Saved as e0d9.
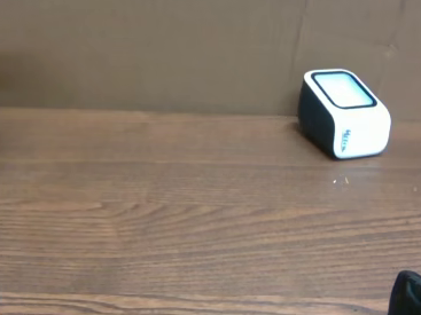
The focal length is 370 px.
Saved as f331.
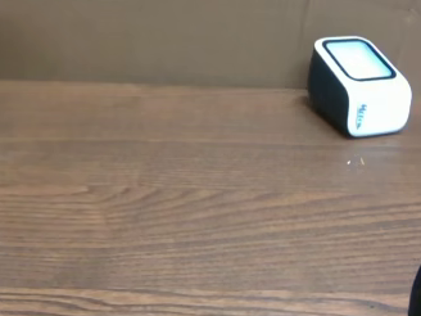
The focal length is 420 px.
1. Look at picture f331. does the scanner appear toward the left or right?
Right
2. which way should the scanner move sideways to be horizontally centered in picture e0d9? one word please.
Left
